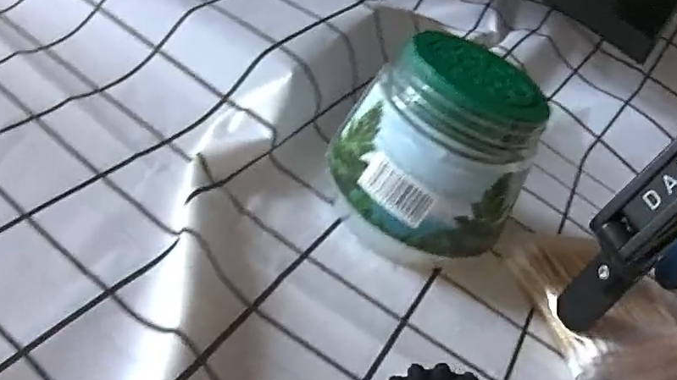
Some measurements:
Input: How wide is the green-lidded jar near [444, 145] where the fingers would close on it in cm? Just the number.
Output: 7.4
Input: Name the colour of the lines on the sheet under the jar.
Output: Black or dark grey
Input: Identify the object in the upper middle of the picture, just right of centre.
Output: It is a jar with a screw-on lid.
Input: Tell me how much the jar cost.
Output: I can't tell the jar's price from the photo.
